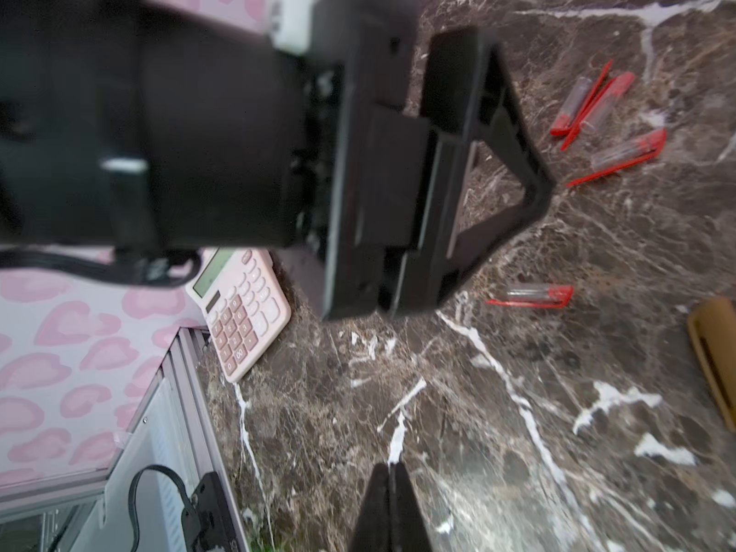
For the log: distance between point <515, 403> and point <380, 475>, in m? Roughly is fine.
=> 0.14 metres.
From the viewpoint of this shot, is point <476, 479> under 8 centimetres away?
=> No.
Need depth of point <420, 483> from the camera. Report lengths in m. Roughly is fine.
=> 0.21 metres.
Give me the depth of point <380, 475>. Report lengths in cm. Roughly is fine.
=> 8 centimetres.
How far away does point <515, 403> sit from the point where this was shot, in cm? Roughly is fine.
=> 19 centimetres.
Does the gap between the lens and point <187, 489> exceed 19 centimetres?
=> Yes.
